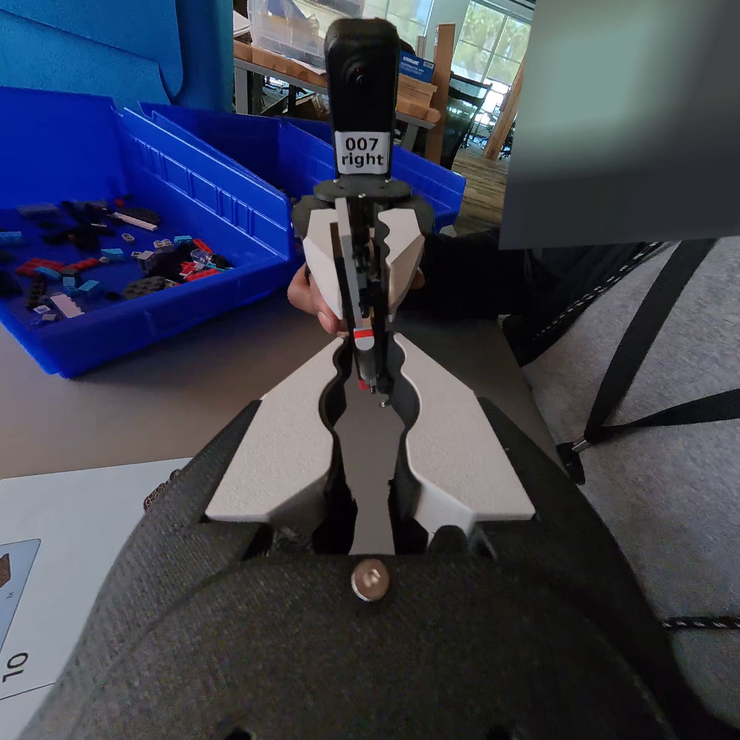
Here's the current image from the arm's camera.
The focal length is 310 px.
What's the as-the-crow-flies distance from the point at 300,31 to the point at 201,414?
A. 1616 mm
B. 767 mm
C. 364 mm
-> A
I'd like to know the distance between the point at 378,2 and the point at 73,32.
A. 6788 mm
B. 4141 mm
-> A
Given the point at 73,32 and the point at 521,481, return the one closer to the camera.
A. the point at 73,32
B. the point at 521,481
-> B
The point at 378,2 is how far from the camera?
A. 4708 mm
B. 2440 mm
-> A
